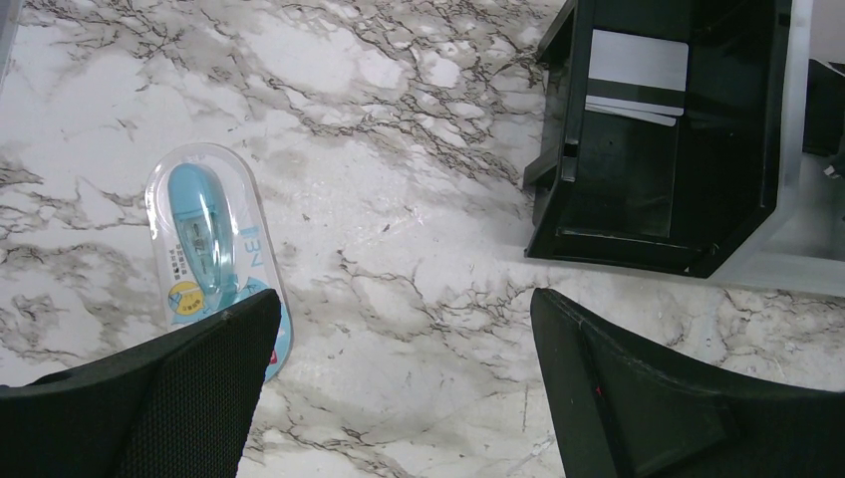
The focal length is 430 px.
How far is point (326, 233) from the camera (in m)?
0.29
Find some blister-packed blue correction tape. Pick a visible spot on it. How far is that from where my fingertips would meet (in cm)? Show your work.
Where the fingertips would meet: at (405, 298), depth: about 14.9 cm
Blister-packed blue correction tape: at (215, 263), depth: about 27.8 cm
Forward = object depth - fingertip depth = 27.8 - 14.9 = 12.9 cm
Right of the fingertips: about -12.9 cm
Down from the fingertips: about -0.6 cm
Distance = sqrt(forward^2 + right^2 + down^2) = sqrt(12.9^2 + (-12.9)^2 + (-0.6)^2) = 18.3 cm
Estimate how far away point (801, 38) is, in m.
0.23
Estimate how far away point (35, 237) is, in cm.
28.6
